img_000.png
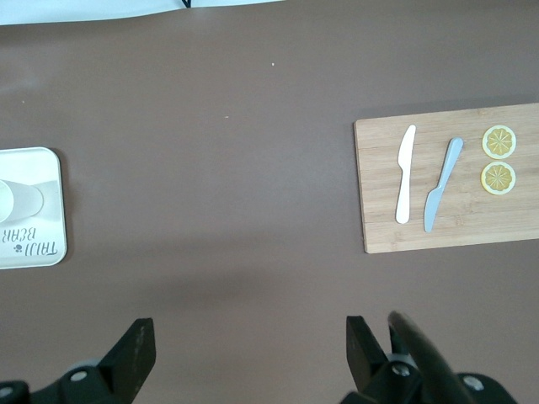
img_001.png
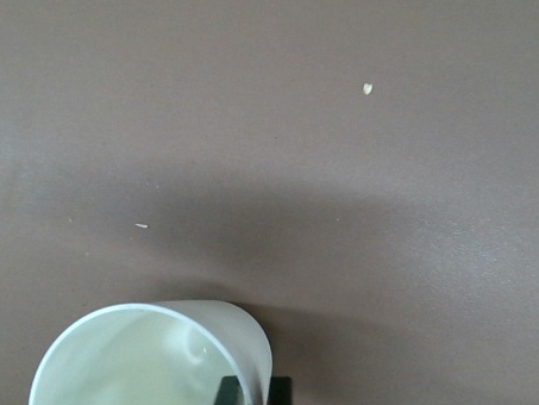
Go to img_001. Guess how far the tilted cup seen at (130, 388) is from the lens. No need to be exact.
19 cm
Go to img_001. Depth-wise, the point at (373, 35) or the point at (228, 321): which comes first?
the point at (228, 321)
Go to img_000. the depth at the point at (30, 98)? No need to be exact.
60 cm
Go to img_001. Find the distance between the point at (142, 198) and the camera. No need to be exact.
23 cm
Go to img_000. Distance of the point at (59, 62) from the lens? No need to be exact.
60 cm
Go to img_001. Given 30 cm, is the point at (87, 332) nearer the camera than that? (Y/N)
Y
